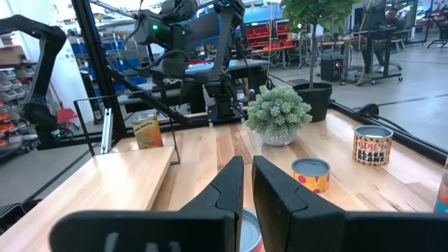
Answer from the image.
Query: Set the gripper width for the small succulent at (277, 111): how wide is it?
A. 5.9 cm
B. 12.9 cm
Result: B.
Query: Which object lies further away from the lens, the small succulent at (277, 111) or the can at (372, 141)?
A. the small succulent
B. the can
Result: A.
